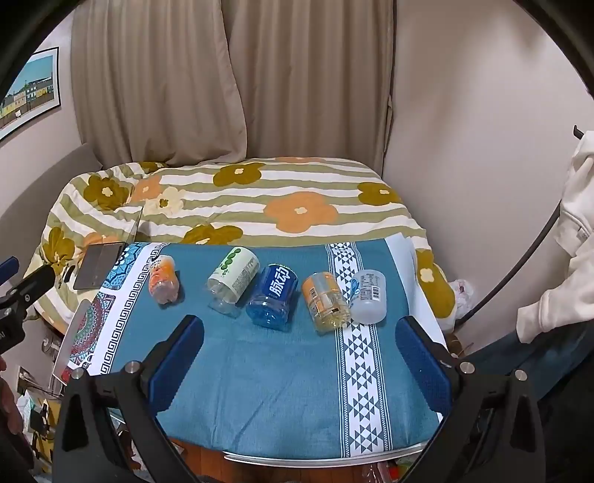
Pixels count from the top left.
Operator: Is the camera closer to the spot at pixel (418, 297) than to the spot at pixel (302, 445)?
a) Yes
b) No
Robot: b
Operator: Which is farther from the spot the photo was taken from, the spot at pixel (223, 347) or the spot at pixel (228, 144)?
a) the spot at pixel (228, 144)
b) the spot at pixel (223, 347)
Robot: a
Operator: How far back from the lens is the spot at pixel (161, 292)?
a) 0.212 metres
b) 0.346 metres
Robot: b
Operator: How far is the spot at pixel (322, 113) from where the picture was taken?
a) 1.226 metres
b) 0.819 metres
Robot: a
Operator: What's the depth of the spot at pixel (308, 405) in this frame?
a) 0.143 metres
b) 0.481 metres
c) 0.880 metres
d) 0.262 metres
Robot: d
